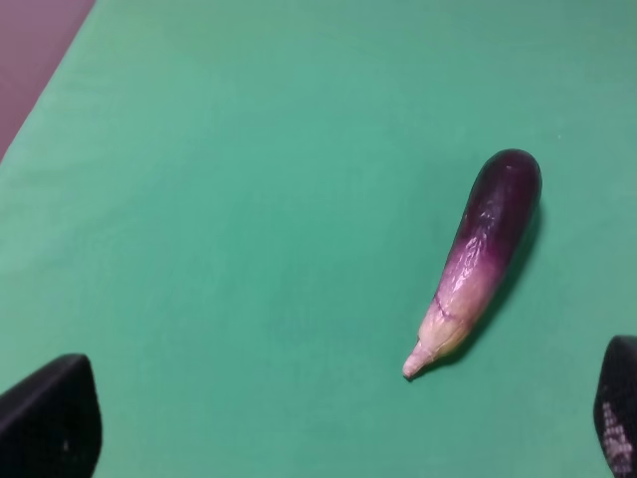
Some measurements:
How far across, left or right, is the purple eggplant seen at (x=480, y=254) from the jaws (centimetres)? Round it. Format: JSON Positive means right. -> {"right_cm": 9}
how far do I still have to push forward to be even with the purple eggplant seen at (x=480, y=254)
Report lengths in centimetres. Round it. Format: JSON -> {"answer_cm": 22}
